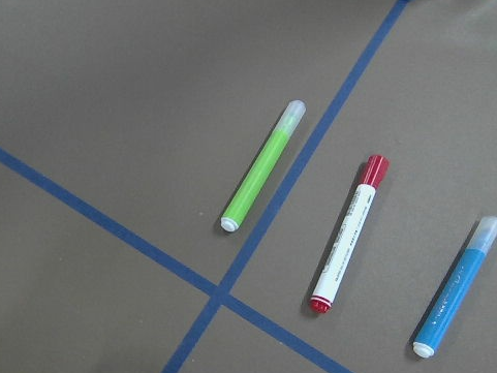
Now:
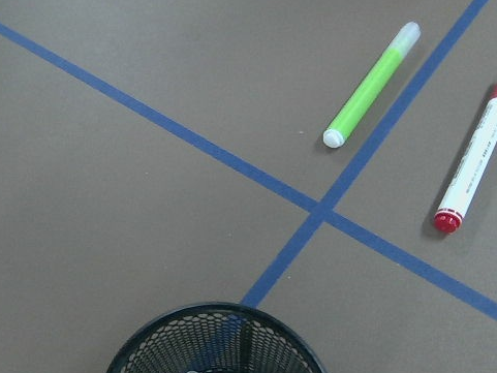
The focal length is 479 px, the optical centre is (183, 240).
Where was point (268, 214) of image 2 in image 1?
[173, 299]
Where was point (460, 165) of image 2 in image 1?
[332, 252]
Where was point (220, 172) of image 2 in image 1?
[130, 256]
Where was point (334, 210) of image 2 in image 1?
[230, 293]
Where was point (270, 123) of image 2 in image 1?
[173, 203]
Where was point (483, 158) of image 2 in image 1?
[350, 247]
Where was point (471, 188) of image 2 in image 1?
[339, 276]
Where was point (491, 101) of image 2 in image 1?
[359, 187]
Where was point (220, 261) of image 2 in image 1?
[133, 348]
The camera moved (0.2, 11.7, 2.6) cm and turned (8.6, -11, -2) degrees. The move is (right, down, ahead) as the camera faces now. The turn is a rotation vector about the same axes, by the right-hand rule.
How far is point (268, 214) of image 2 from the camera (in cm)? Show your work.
Match in image 1: (173, 299)
Lens distortion: small
With the camera's turn undone = (173, 299) rotated by (-8.6, 11, 2) degrees = (264, 377)
Shift in y = 377 − 214 = 163 px
Pixels from centre = 377 − 240 = 137 px
Depth = (focal length × move down − pixels from centre × move ahead) / shift = (479 × 11.7 − 137 × 2.6) / 163 = (5604.3 − 356.2) / 163 = 5248.1 / 163 = 32.2 cm
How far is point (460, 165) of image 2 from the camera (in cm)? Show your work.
Match in image 1: (332, 252)
Lens distortion: small
With the camera's turn undone = (332, 252) rotated by (-8.6, 11, 2) degrees = (443, 337)
Shift in y = 337 − 165 = 172 px
Pixels from centre = 337 − 240 = 97 px
Depth = (focal length × move down − pixels from centre × move ahead) / shift = (479 × 11.7 − 97 × 2.6) / 172 = (5604.3 − 252.2) / 172 = 5352.1 / 172 = 31.1 cm
